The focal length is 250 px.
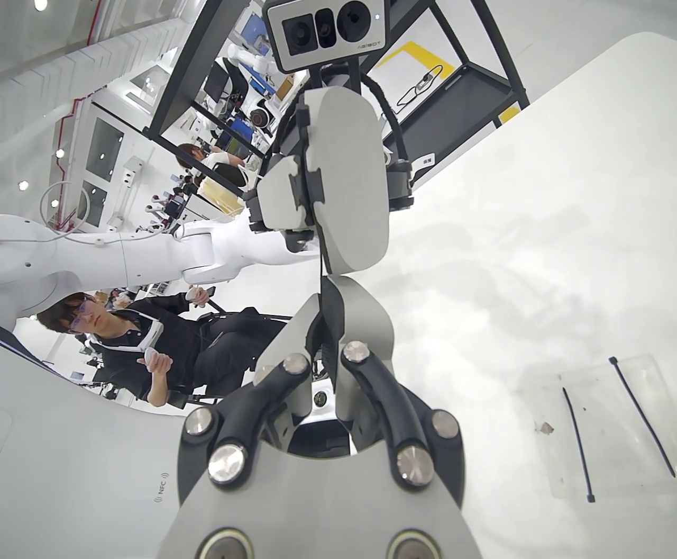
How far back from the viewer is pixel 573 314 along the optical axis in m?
0.23

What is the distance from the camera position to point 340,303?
0.329 ft

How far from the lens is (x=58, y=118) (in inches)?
119.80

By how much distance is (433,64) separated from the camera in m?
1.70

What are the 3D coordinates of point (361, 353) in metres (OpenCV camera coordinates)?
(0.010, 0.022, 0.079)

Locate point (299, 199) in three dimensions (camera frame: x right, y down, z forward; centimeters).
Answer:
(-1.0, -2.5, 7.9)

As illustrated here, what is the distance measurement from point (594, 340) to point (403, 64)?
105.61 inches

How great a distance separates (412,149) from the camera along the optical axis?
0.76 meters

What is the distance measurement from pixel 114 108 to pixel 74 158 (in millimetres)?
976

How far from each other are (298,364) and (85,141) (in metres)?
5.59

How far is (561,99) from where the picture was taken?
1.039ft

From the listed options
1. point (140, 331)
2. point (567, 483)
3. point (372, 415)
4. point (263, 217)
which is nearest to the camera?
point (372, 415)

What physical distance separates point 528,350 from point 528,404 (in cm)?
5.1

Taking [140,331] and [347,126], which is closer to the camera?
[347,126]

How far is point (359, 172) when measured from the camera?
0.280 feet

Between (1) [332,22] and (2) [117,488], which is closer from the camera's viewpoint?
(1) [332,22]

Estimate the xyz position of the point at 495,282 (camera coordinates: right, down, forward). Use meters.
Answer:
(0.200, 0.002, 0.302)

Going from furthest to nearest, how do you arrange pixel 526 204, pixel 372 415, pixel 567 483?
pixel 526 204
pixel 567 483
pixel 372 415

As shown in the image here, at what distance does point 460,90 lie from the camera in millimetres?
715

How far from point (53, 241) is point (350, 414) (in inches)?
18.50

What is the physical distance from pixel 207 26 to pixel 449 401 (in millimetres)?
853

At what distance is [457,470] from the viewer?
0.06 metres
